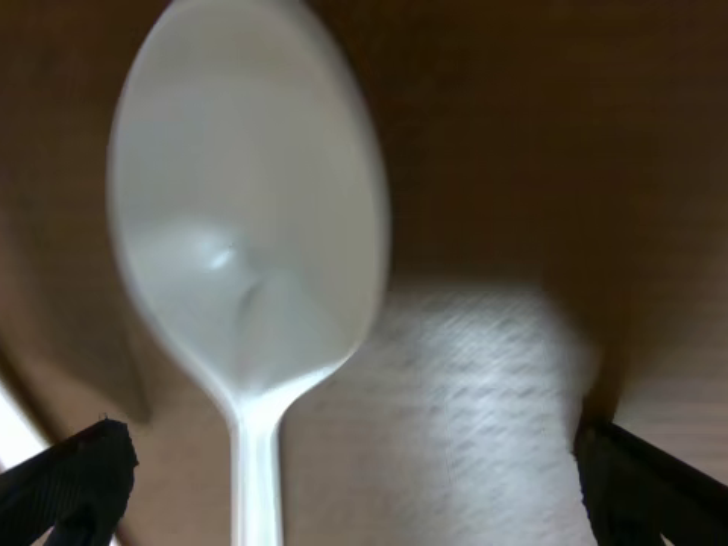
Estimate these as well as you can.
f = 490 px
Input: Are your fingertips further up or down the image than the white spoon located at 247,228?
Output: In the image, the fingertips appear further down.
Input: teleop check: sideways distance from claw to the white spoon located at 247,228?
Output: 0.6 inches to the left or so.
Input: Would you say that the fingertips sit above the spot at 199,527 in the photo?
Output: Yes.
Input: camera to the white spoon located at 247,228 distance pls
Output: 2.9 inches.
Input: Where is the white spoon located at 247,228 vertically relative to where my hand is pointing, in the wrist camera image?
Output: Looks like 1.8 inches up.
